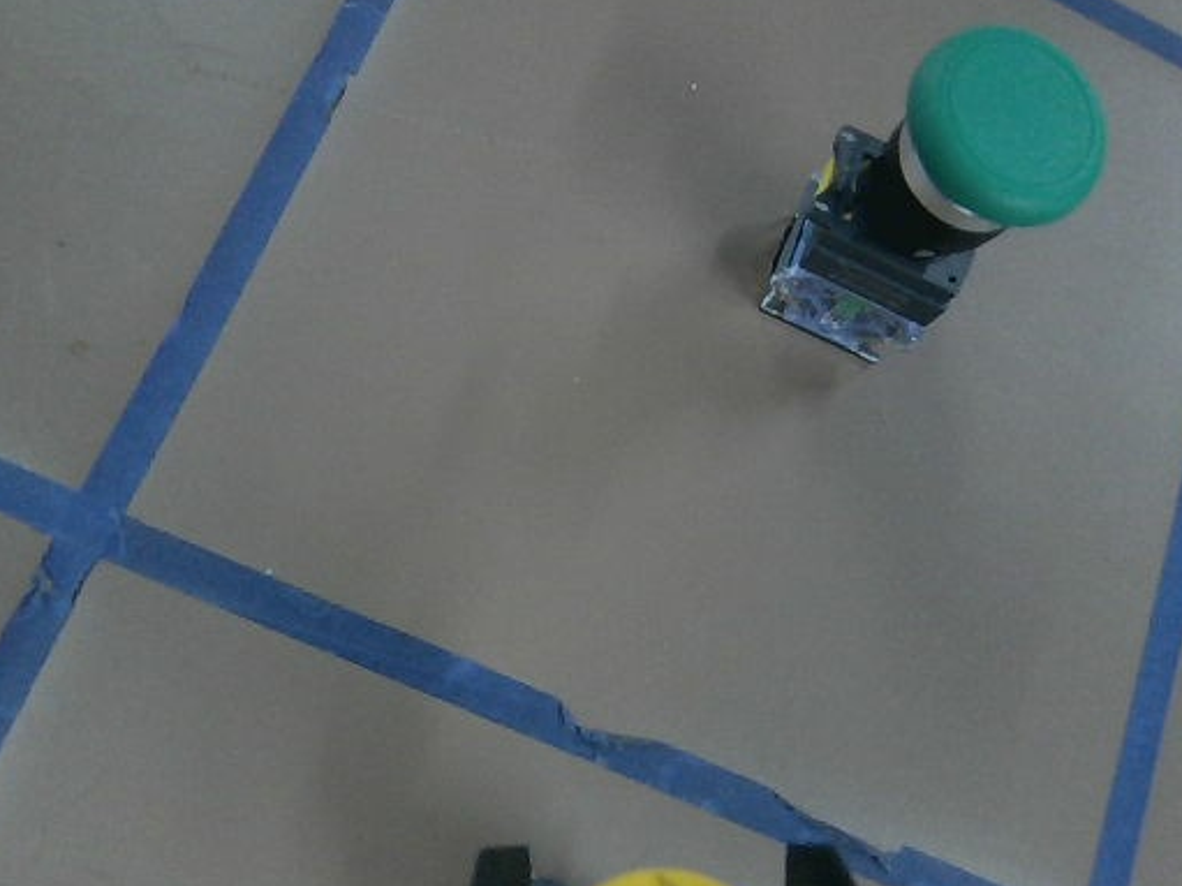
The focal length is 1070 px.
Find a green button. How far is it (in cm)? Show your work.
Pixel: (1005, 121)
Edges: (932, 52), (1079, 199)
Span in pixels = √((1079 − 932)² + (199 − 52)²) = 208 px
Real span ≈ 3.7 cm
Depth = focal length × real span / span in pixels = 1070 × 3.7 / 208 = 19.0 cm
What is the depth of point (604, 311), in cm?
24.7
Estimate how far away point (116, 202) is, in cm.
23.1
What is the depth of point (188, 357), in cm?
22.7
